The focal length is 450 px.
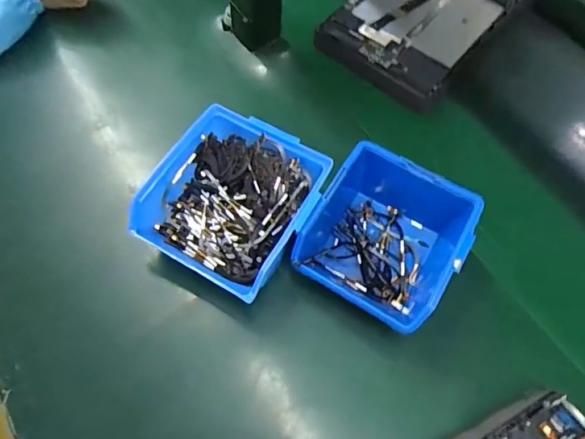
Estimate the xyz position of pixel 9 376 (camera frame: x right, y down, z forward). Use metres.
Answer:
(-0.232, 0.128, 0.363)

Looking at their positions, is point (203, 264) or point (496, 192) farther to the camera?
point (496, 192)

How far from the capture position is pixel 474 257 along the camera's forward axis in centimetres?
42.2

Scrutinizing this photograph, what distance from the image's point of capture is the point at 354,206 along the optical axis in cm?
43.3

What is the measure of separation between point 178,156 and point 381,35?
0.284 meters

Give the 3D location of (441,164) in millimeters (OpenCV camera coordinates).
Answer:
(153, -56, 472)

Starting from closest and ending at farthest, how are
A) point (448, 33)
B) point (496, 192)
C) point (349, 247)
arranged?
point (349, 247) → point (496, 192) → point (448, 33)

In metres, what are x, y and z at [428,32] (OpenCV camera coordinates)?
(0.155, -0.214, 0.524)

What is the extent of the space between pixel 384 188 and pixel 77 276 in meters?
0.315

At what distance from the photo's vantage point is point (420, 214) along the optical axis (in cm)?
43.2

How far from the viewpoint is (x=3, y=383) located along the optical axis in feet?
1.175

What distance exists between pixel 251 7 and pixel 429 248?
12.48 inches

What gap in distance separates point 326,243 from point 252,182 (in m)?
0.086

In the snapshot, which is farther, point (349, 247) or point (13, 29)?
point (13, 29)

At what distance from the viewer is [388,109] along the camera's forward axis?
50.3cm

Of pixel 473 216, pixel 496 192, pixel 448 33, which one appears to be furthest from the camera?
pixel 448 33

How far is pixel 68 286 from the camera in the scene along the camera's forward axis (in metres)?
0.440

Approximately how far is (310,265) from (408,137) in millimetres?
201

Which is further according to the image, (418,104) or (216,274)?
(418,104)

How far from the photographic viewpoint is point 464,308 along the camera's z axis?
408 mm

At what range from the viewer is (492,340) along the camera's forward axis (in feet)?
1.300

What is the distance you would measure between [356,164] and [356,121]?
4.53 inches

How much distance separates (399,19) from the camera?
540 millimetres
